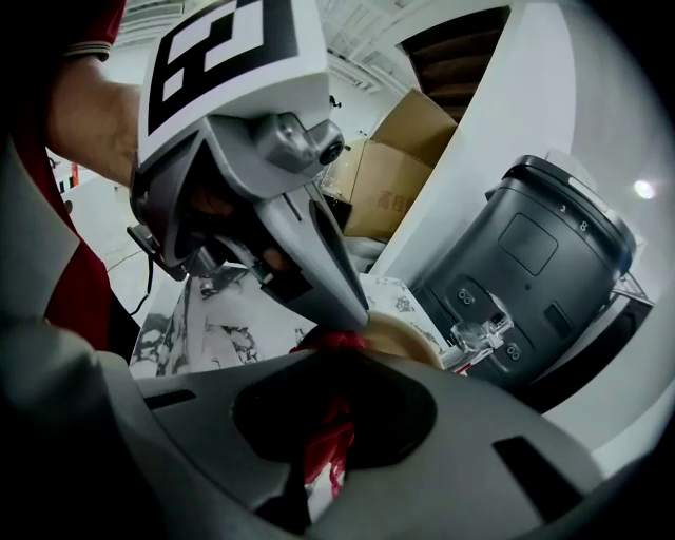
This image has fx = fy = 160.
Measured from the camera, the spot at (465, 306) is 427 mm away.
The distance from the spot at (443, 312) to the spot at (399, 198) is 583 mm.
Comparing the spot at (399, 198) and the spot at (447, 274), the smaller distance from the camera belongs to the spot at (447, 274).
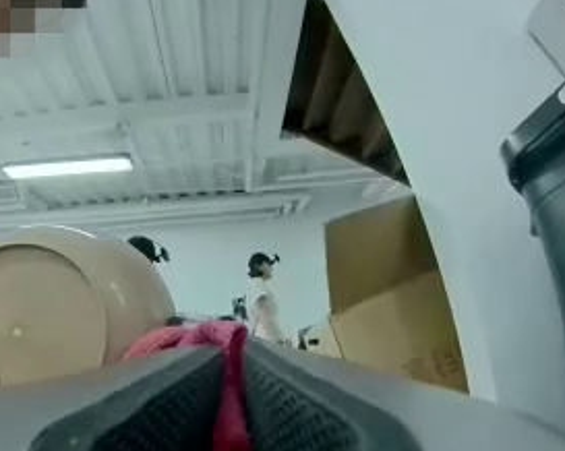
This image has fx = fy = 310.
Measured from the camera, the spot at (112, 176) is 3094 mm away.
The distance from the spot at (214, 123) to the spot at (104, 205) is 1890 mm.
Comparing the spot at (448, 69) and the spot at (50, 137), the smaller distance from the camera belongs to the spot at (448, 69).
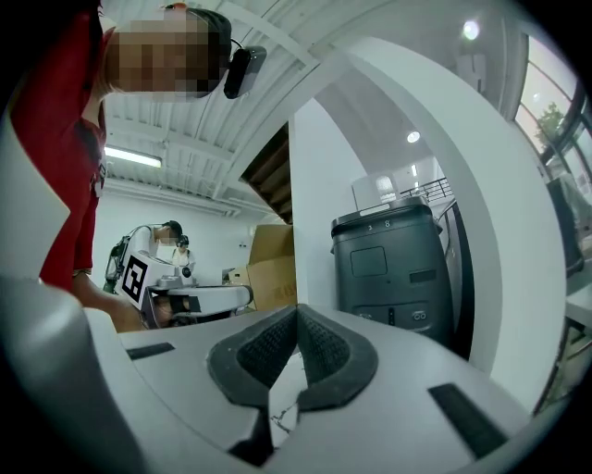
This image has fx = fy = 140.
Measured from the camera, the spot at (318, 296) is 835 mm away.
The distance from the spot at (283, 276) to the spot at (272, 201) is 1979 mm.
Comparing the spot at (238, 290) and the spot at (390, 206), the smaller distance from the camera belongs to the spot at (238, 290).
